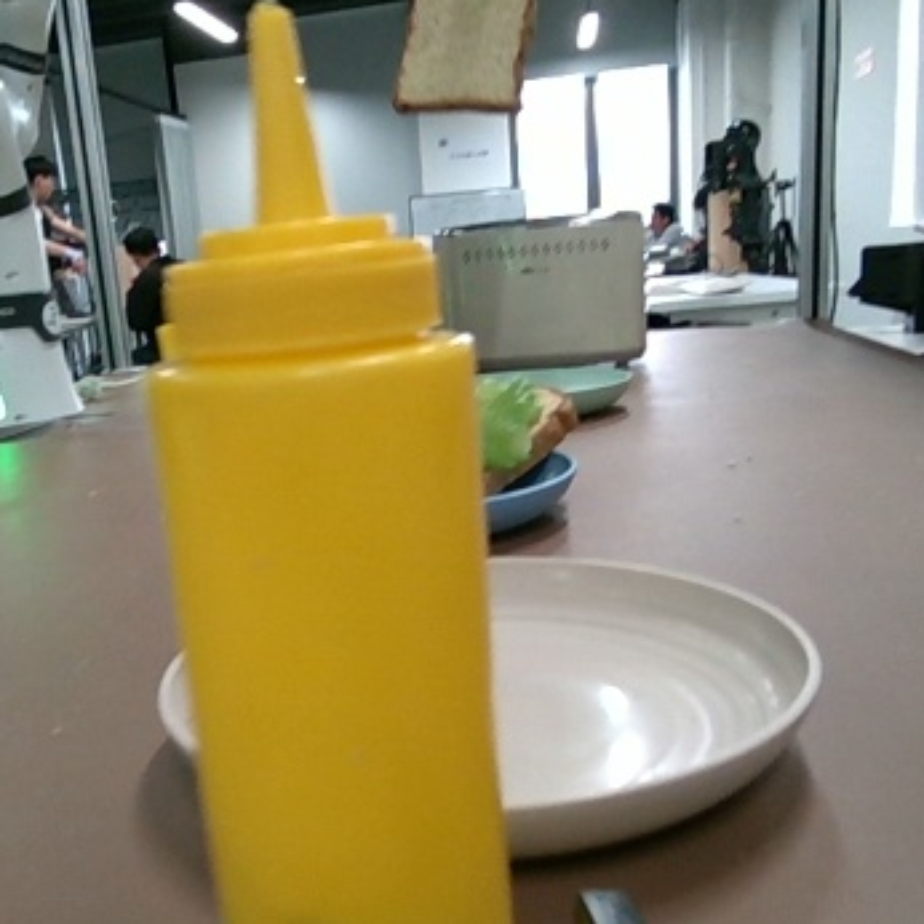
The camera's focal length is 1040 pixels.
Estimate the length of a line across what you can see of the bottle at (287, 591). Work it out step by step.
Actual size ≈ 4.5 cm
Endpoints: (176, 599), (485, 579)
Size in pixels = sqrt((485 - 176)^2 + (599 - 579)^2) = 310 px
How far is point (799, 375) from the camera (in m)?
1.059
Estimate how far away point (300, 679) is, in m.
0.141
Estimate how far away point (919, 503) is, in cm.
54.6
